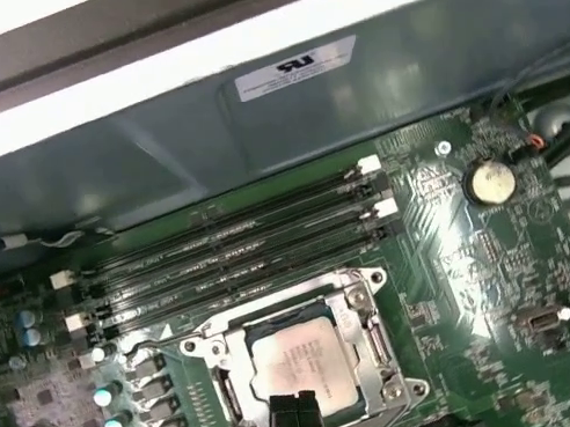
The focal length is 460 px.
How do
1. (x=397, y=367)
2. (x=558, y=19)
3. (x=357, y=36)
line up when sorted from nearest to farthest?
1. (x=357, y=36)
2. (x=558, y=19)
3. (x=397, y=367)

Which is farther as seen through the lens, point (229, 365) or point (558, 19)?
point (229, 365)

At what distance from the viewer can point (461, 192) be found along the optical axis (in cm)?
22.3

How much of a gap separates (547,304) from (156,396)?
0.188m

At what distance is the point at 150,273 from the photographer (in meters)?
0.216

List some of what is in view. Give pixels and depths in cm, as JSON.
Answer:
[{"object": "thin metal lever", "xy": [396, 418], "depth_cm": 20.9}, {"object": "silver cpu cover", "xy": [377, 341], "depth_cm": 20.9}]

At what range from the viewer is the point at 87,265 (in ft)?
0.707

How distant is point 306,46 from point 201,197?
0.150 meters

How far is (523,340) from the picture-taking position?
8.51 inches

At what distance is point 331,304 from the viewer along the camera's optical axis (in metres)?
0.209

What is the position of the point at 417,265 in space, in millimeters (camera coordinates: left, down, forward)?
(-63, 25, 219)

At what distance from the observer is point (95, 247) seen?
0.217 meters

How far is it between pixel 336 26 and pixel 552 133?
21.1 cm

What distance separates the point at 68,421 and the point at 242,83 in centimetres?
18.8

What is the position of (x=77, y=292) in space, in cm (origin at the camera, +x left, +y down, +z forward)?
(9.4, 3.6, 20.3)

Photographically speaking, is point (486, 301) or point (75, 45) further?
point (486, 301)

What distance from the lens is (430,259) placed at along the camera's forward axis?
220 mm

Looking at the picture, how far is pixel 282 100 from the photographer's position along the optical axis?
131mm
